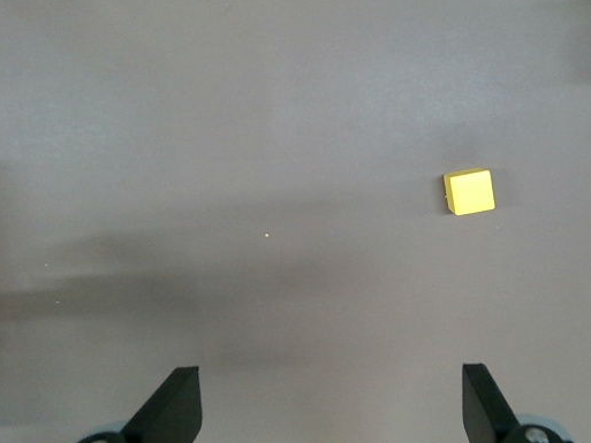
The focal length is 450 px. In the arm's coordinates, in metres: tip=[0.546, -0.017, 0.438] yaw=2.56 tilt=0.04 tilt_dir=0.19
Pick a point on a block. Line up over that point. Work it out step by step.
Block: pixel (468, 191)
Going straight down, the gripper lands at: (359, 208)
Offset right in the image ≈ 0.135 m
Offset up in the image ≈ 0.026 m
Image right, in the arm's axes = (cos(yaw), sin(yaw)) = (cos(2.56), sin(2.56)) = (-0.836, 0.549)
Image up, in the arm's axes = (-sin(yaw), cos(yaw)) = (-0.549, -0.836)
Move = offset right × image right + offset up × image up = 0.135 × (-0.836, 0.549) + 0.026 × (-0.549, -0.836) = (-0.127, 0.052) m
New position = tip + move = (0.546, -0.017) + (-0.127, 0.052) = (0.419, 0.035) m
Distance to move = √((-0.127)² + 0.052²) = 0.137 m
Lined up before moving (within 0.02 m)? 0.137 ≥ 0.02, so no
